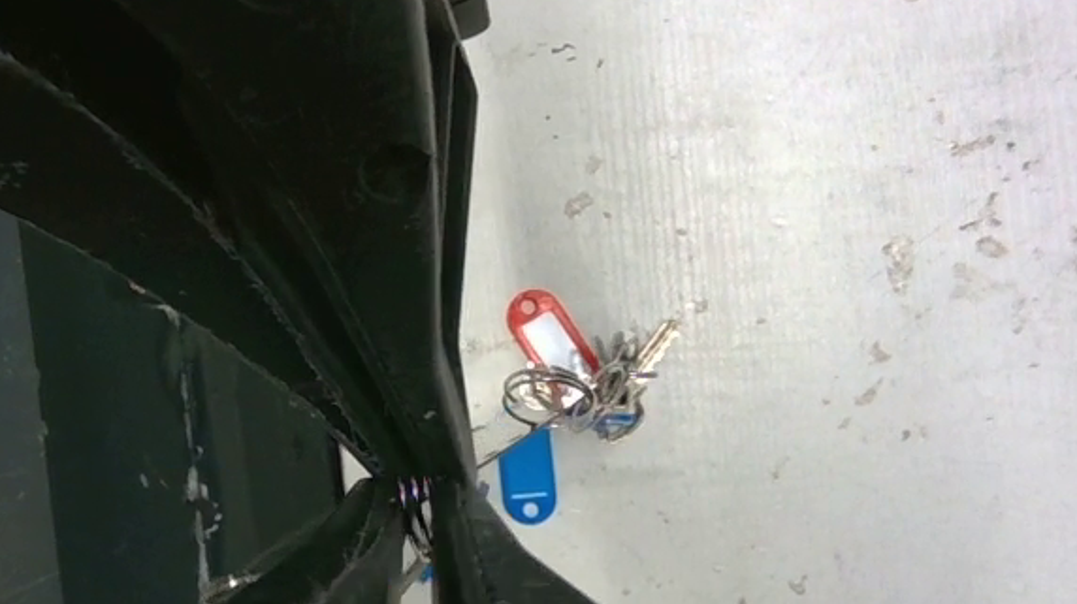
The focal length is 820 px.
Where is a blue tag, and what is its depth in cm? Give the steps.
Position in the image: (528, 486)
Edge pixels: (523, 440), (531, 523)
Span in pixels = sqrt((531 - 523)**2 + (523 - 440)**2) = 83 px
Actual span ~ 3.4 cm
Depth = focal length * actual span / span in pixels = 820 * 3.4 / 83 = 33.6 cm
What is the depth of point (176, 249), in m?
0.10
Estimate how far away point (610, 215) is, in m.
0.33
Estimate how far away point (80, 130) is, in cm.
7.7
